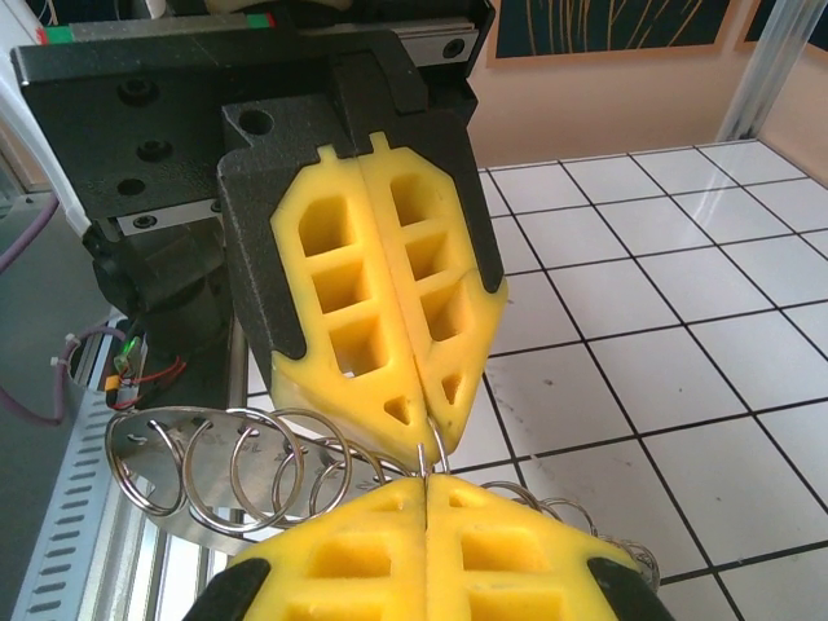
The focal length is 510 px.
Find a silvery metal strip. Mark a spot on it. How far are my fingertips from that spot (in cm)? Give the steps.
Where the fingertips would meet: pixel (424, 504), depth ≈ 9.3 cm
Silvery metal strip: pixel (792, 22), depth ≈ 66.5 cm
Forward = object depth − fingertip depth = 66.5 − 9.3 = 57.2 cm
Right of the fingertips ≈ 49.4 cm
Down from the fingertips ≈ -41.9 cm
Straight-line distance = √(forward² + right² + down²) = √(57.2² + 49.4² + (-41.9)²) = 86.4 cm
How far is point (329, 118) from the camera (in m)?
0.102
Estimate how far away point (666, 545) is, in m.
0.337
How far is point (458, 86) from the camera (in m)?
0.144
